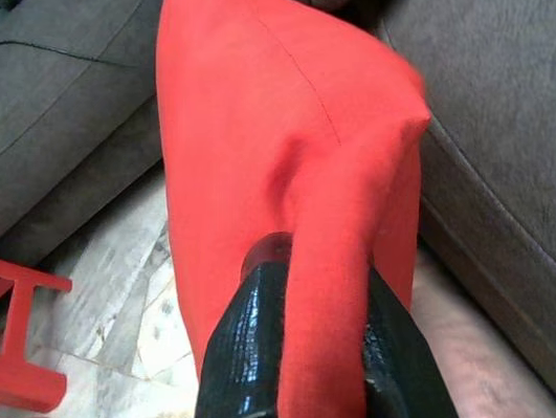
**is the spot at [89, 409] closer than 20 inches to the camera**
no

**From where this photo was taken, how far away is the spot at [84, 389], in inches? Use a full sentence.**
In this image, the depth of the spot at [84, 389] is roughly 33.9 inches.

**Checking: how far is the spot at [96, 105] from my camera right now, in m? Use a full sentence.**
The z-distance from the camera to the spot at [96, 105] is 0.813 metres.

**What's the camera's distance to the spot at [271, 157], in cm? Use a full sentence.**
Looking through the camera, the spot at [271, 157] is about 11.5 centimetres away.

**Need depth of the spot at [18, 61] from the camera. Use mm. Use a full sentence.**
The distance between the lens and the spot at [18, 61] is 776 millimetres.

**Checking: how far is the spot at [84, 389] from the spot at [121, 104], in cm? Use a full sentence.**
The spot at [84, 389] and the spot at [121, 104] sit about 58.4 centimetres from each other.

